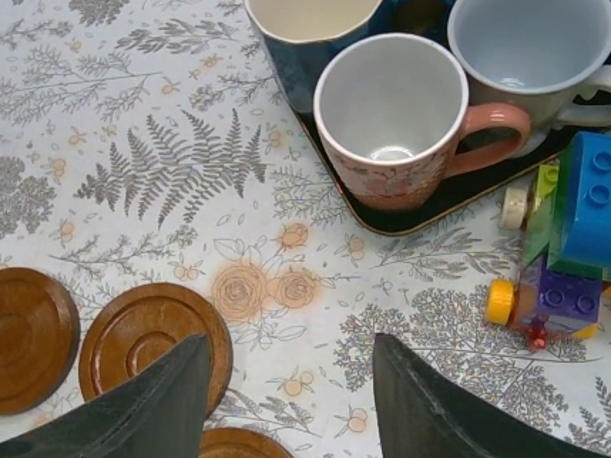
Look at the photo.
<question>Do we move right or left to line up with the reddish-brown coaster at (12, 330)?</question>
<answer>left</answer>
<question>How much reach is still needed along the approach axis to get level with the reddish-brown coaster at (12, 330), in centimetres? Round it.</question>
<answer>15</answer>
